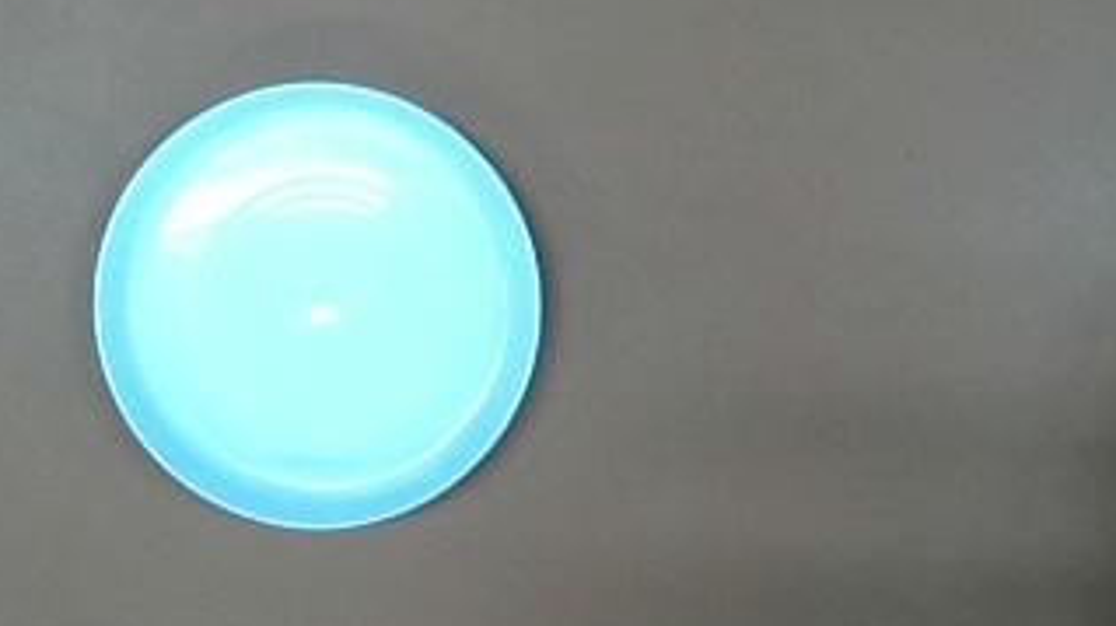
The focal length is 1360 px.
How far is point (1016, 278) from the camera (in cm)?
58.7
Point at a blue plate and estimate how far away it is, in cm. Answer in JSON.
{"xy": [313, 285], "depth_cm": 57.5}
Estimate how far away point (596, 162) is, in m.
0.58
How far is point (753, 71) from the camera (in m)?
0.58
